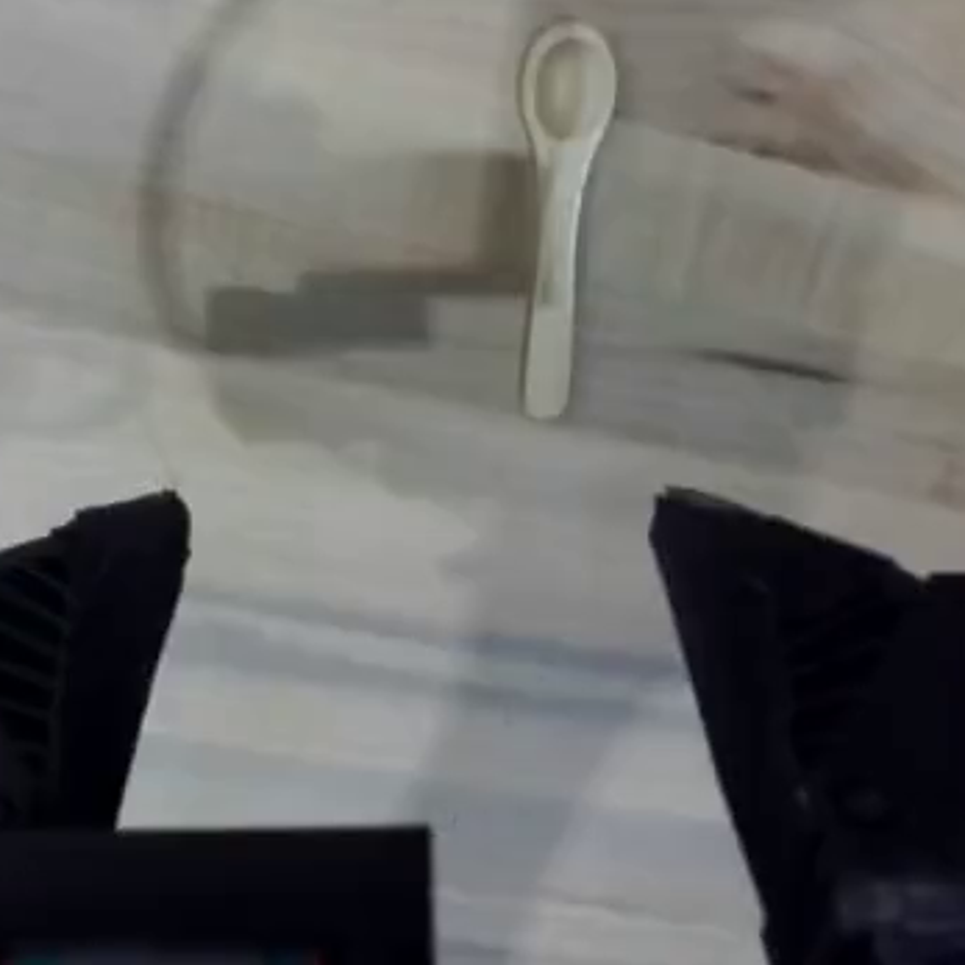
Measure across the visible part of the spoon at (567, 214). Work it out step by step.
Real size: about 11.1 cm
Endpoints: (567, 23), (567, 410)
Size in the image = 410 - 23 = 387 px
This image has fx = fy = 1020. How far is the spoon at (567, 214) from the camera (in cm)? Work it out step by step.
Depth = focal length * real size / size in the image = 1020 * 11.1 / 387 = 29.3 cm
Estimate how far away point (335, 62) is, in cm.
27.3
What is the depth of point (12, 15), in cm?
26.5
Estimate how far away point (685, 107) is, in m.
0.282
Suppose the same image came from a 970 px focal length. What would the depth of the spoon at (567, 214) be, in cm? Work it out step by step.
Depth = focal length * real size / size in the image = 970 * 11.1 / 387 = 27.8 cm
